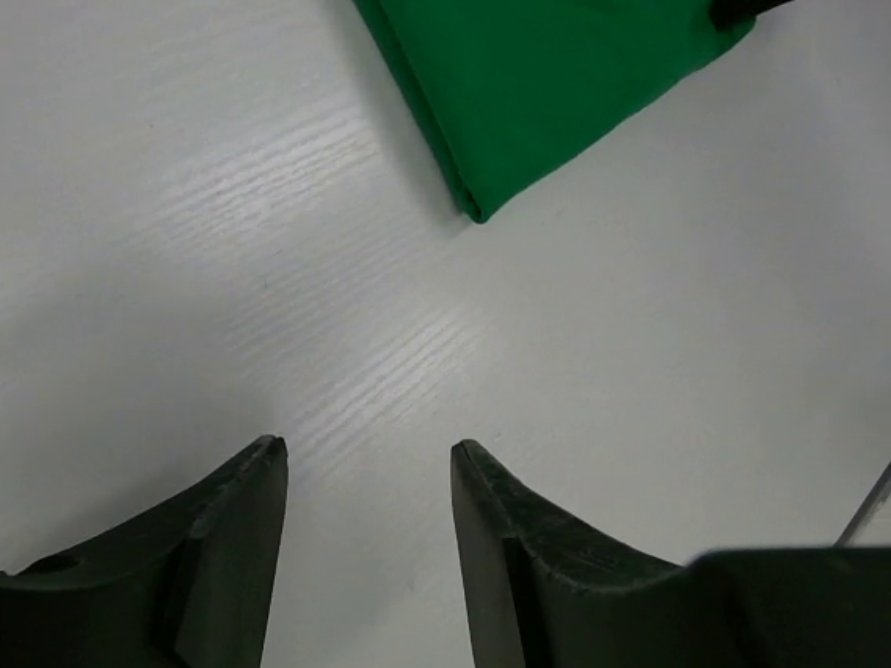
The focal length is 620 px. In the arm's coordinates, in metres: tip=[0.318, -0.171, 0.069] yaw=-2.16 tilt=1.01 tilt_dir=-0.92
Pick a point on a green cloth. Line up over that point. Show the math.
Green cloth: pixel (512, 82)
Where the gripper would land: (293, 438)
Gap right in the picture ~ 0.082 m
Gap up in the picture ~ 0.133 m
Picture right, in the arm's axes = (cos(yaw), sin(yaw)) = (cos(-2.16), sin(-2.16)) = (-0.556, -0.831)
Picture up, in the arm's axes = (-sin(yaw), cos(yaw)) = (0.831, -0.556)
Move = gap right * picture right + gap up * picture up = 0.082 * (-0.556, -0.831) + 0.133 * (0.831, -0.556) = (0.065, -0.142) m
Target = tip + move = (0.318, -0.171) + (0.065, -0.142) = (0.383, -0.313) m
Distance to move = sqrt(0.065**2 + (-0.142)**2) = 0.156 m
Lined up before the move (within 0.02 m)? 0.156 >= 0.02, so no
